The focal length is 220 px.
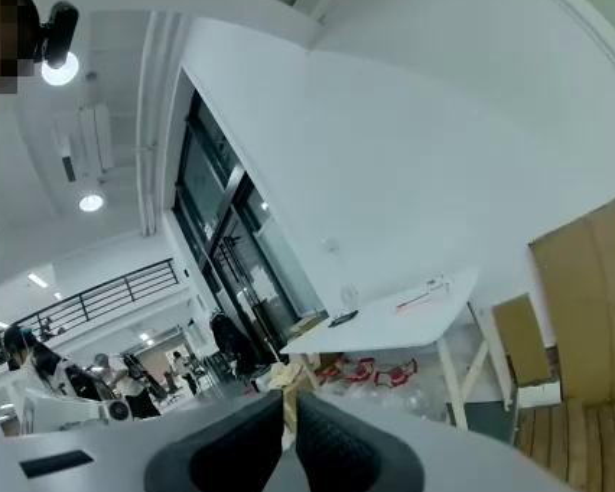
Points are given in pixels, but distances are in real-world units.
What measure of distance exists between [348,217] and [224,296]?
3561mm

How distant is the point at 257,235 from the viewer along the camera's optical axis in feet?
9.397

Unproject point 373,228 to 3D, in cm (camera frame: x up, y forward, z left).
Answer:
(11.5, 137.6, -41.5)

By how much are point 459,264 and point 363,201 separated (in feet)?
2.203

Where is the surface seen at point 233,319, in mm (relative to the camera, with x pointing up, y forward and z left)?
(-1505, 4142, 1539)

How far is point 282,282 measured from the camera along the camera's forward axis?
9.023ft

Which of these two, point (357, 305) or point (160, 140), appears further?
point (160, 140)

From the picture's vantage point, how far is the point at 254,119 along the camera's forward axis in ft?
6.011

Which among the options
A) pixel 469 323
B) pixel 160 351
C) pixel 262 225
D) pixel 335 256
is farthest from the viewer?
pixel 160 351

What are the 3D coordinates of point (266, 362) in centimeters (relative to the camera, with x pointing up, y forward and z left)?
(-210.3, 350.1, 72.6)

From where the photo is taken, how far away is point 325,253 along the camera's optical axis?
1697 mm

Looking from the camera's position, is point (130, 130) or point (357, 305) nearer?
point (357, 305)

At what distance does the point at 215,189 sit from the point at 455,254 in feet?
11.298

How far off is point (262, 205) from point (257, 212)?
0.494 feet

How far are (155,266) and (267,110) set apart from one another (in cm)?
483.9

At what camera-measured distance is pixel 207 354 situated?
433.3 cm

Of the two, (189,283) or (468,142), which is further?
(189,283)

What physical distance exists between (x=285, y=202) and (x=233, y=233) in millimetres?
1707

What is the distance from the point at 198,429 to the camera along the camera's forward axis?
0.055 m

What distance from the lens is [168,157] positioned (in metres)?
3.805

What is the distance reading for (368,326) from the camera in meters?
0.903

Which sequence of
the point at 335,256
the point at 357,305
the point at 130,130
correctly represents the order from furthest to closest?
the point at 130,130 → the point at 335,256 → the point at 357,305

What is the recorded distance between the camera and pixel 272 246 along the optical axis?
2698 millimetres
